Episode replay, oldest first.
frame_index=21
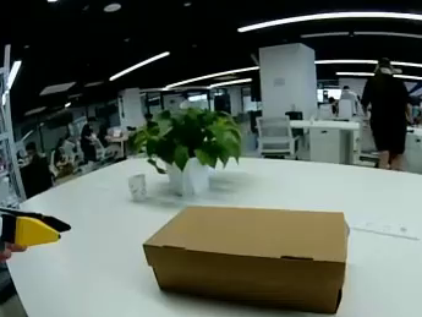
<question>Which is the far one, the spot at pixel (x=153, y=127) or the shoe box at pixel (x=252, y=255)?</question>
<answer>spot at pixel (x=153, y=127)</answer>
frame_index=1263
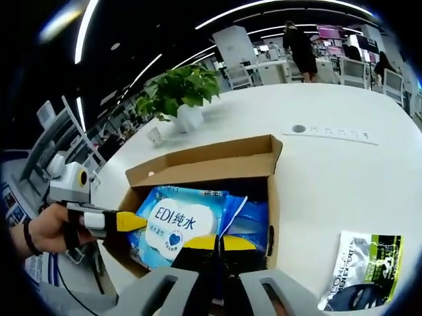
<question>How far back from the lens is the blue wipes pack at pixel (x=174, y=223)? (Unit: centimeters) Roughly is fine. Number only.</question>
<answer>14</answer>
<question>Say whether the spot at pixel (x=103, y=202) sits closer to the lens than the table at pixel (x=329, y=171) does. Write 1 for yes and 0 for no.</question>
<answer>0</answer>
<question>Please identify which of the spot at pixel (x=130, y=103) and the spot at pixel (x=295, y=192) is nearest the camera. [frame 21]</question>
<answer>spot at pixel (x=295, y=192)</answer>
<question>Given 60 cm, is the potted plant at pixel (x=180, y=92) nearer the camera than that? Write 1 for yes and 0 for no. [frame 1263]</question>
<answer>1</answer>
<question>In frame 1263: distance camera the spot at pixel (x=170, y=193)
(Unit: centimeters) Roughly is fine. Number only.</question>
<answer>18</answer>
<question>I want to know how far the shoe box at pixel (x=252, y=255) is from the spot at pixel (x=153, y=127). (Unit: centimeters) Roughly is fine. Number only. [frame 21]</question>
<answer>63</answer>
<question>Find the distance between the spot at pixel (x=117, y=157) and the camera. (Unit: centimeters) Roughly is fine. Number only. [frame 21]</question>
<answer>512</answer>
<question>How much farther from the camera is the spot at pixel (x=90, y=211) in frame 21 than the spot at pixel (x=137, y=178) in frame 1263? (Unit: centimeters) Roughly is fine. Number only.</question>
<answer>59</answer>
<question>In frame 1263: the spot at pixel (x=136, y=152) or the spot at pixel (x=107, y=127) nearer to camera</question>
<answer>spot at pixel (x=136, y=152)</answer>
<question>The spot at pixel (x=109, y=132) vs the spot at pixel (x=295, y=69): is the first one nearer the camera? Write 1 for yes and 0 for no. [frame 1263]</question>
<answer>0</answer>
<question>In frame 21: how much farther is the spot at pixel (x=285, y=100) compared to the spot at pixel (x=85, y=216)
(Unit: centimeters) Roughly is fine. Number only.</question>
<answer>486</answer>
